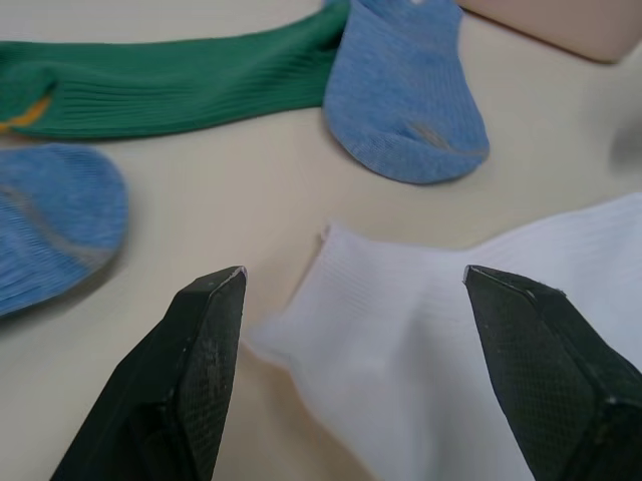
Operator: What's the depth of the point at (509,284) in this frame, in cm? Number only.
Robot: 8.2
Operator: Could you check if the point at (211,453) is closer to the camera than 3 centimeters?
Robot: no
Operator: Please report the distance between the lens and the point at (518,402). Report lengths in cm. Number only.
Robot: 7.7
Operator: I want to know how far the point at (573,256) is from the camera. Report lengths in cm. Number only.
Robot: 16.8
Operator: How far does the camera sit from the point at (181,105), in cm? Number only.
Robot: 18.6
